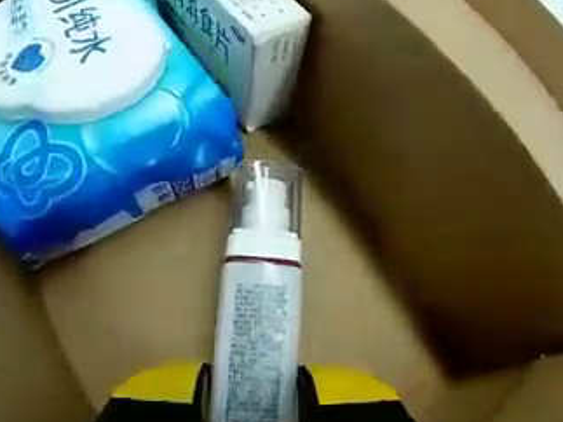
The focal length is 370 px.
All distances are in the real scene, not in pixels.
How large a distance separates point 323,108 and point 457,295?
96mm

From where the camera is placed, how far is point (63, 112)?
101 millimetres

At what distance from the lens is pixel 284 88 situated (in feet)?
0.514

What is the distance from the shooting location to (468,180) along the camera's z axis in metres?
0.109

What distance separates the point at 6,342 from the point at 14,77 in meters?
0.091

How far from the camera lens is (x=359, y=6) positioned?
0.109 meters

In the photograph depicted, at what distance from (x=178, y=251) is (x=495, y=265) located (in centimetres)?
12.3

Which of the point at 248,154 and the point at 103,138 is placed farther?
the point at 248,154

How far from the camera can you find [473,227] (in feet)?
0.376

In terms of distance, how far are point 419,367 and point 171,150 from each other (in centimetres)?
13.7

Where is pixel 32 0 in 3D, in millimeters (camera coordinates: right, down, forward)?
(-108, -94, 116)

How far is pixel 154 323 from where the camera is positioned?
13.5 centimetres

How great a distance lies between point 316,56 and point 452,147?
0.219 feet

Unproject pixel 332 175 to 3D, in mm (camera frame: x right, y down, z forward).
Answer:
(24, -17, 171)

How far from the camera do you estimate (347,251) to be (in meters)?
0.161

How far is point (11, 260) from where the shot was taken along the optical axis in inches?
4.47

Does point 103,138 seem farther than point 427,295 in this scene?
No

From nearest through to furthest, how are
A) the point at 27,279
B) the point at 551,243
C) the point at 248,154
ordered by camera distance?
the point at 551,243
the point at 27,279
the point at 248,154

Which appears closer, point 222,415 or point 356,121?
point 222,415

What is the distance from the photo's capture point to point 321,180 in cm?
17.1

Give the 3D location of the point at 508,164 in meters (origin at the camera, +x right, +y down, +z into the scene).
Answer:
(0.068, -0.013, 0.094)

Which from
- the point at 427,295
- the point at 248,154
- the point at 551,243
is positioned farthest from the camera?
the point at 248,154

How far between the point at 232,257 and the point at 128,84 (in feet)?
0.223
